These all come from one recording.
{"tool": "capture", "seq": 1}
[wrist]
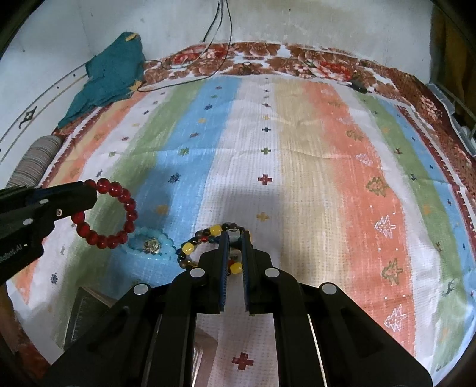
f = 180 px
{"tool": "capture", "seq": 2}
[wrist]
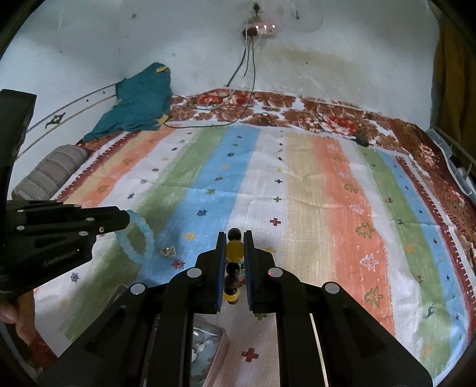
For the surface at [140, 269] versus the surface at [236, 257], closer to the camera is the surface at [236, 257].
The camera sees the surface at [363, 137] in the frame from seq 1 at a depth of 0.315 m.
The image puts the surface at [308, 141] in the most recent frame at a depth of 0.601 m.
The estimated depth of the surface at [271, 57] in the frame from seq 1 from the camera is 0.612 m.
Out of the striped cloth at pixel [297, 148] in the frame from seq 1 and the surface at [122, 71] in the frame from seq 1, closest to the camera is the striped cloth at pixel [297, 148] in the frame from seq 1.
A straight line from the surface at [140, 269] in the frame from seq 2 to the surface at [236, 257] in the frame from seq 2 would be 0.226 m long.
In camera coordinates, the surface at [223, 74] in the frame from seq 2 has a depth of 0.867 m.
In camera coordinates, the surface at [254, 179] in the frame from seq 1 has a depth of 0.264 m.
